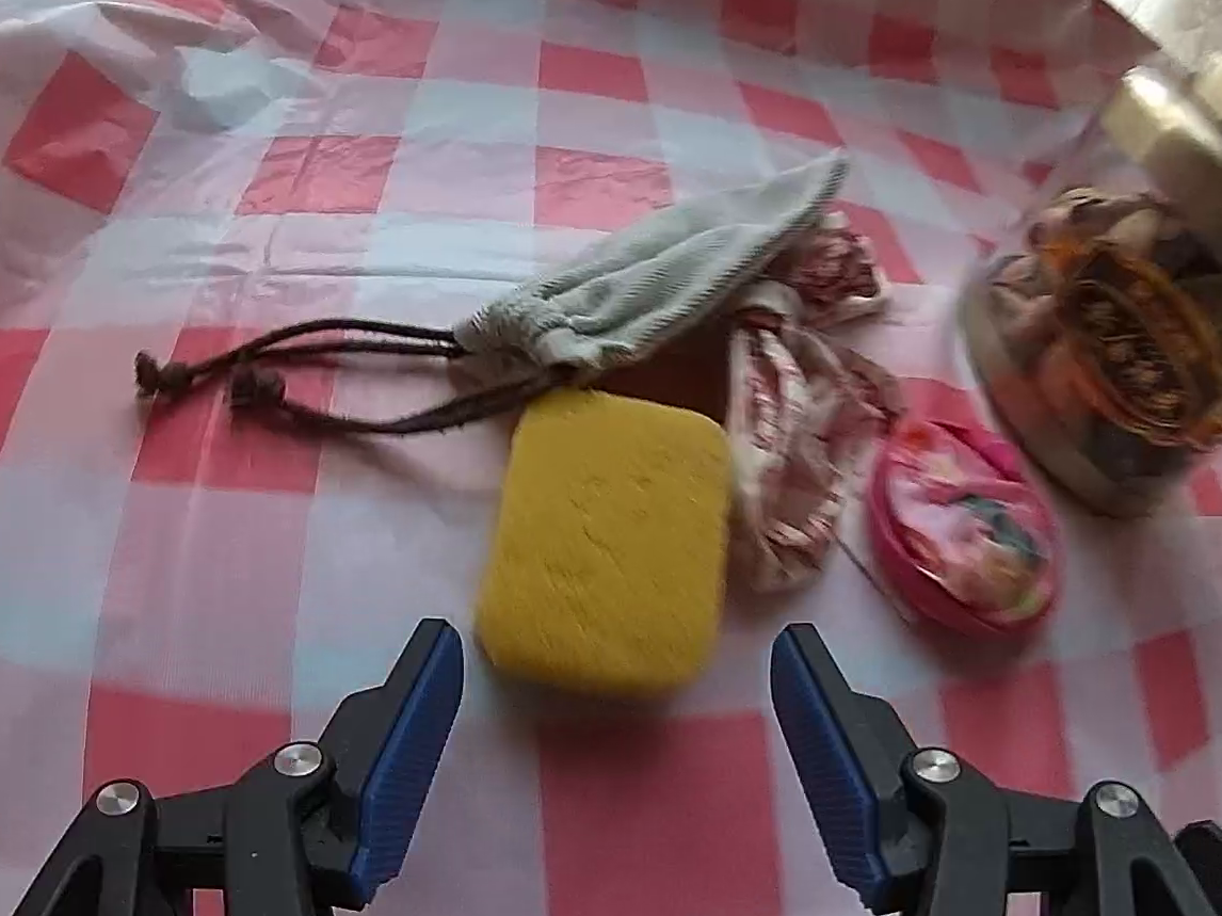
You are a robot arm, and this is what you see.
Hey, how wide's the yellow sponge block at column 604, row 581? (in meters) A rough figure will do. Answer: Just about 0.05 meters.
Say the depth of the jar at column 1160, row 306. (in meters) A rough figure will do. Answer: Looks like 0.15 meters.
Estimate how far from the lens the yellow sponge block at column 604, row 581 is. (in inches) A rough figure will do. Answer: 5 inches or so.
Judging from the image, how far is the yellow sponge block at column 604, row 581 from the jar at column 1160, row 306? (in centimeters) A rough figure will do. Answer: roughly 19 centimeters
